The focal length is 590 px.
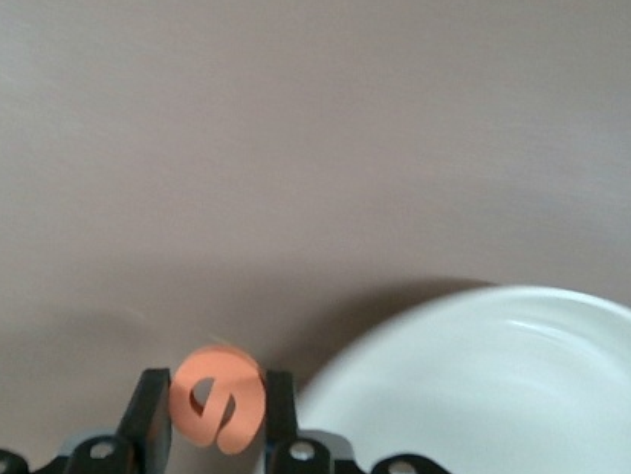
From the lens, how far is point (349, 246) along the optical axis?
0.756 feet

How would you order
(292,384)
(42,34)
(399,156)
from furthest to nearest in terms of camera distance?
(399,156) → (42,34) → (292,384)

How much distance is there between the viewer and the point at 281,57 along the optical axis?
0.219 m

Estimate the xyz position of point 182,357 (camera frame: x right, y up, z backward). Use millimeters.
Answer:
(-50, -45, -221)

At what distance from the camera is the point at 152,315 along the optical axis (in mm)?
217

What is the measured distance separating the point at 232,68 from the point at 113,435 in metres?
0.140

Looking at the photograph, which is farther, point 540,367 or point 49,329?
point 540,367

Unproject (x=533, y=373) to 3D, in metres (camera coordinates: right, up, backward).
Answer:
(0.084, -0.052, -0.241)

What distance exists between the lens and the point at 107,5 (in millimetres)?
204

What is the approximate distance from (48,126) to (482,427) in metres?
0.200

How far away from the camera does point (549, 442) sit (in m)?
0.248

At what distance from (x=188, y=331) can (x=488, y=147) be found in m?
0.137

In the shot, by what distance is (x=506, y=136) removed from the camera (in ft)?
0.789

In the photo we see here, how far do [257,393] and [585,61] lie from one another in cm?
19.0

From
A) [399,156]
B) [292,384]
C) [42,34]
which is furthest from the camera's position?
[399,156]

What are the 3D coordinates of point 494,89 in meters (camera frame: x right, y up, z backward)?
(0.070, 0.059, -0.238)

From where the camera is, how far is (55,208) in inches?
8.13

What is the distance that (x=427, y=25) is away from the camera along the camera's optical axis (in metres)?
0.230

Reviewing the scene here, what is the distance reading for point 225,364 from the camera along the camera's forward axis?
6.16 inches

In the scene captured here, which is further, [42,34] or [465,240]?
[465,240]

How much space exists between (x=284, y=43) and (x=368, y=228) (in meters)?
0.077

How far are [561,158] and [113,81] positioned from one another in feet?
0.586

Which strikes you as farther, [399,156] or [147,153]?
[399,156]
